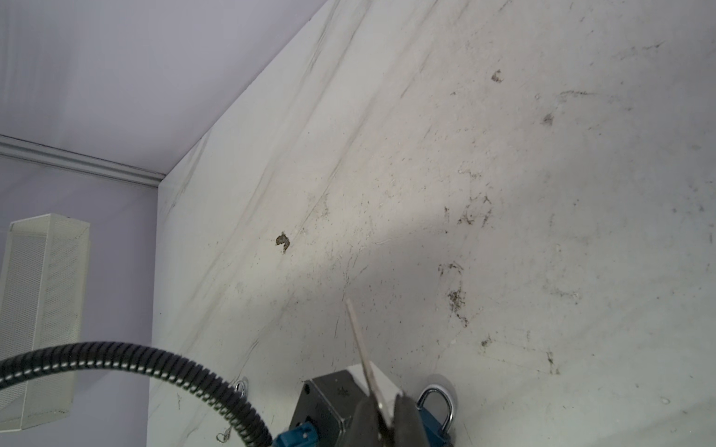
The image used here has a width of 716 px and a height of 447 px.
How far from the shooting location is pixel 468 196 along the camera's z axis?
249 millimetres

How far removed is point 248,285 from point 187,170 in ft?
1.20

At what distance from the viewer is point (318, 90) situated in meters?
0.41

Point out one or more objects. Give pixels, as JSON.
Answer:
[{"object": "thin key", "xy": [359, 343]}]

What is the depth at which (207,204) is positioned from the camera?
24.06 inches

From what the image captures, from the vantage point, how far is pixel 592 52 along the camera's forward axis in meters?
0.20

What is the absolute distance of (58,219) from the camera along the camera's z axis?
600mm

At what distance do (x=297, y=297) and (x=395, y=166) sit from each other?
0.628 ft

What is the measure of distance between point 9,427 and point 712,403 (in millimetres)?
820

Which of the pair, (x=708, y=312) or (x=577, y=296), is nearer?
(x=708, y=312)

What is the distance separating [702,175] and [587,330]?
0.10 m

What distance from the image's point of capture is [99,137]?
71.2 centimetres

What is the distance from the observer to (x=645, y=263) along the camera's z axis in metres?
0.17

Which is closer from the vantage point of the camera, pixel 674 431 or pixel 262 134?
pixel 674 431

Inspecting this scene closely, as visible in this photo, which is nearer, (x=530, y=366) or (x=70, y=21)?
(x=530, y=366)

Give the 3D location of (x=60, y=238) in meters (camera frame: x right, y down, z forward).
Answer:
(-0.520, 0.026, 0.597)

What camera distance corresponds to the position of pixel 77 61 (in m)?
0.53

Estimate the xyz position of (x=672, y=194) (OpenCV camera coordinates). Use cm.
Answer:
(17.6, -1.5, 16.3)
